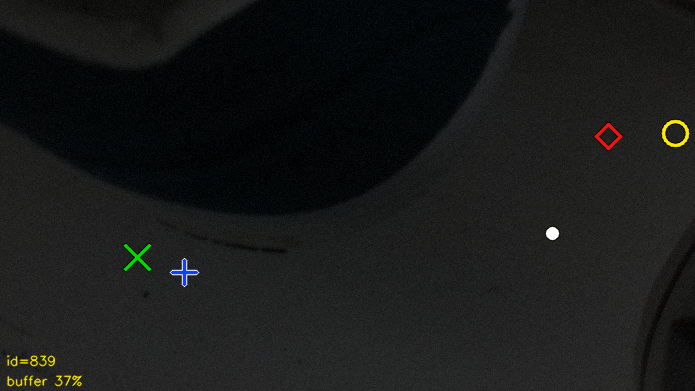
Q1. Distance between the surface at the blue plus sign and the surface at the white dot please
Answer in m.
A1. My estimate is 0.095 m.

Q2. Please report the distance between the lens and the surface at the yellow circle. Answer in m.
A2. It's about 0.212 m away.

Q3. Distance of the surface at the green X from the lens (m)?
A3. 0.220 m.

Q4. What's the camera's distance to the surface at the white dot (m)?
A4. Around 0.210 m.

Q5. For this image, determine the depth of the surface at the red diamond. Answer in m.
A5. The surface at the red diamond sits about 0.214 m away.

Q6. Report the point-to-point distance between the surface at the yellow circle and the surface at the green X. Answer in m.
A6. It's about 0.143 m.

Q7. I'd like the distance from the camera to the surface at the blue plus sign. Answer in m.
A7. Its depth is about 0.218 m.

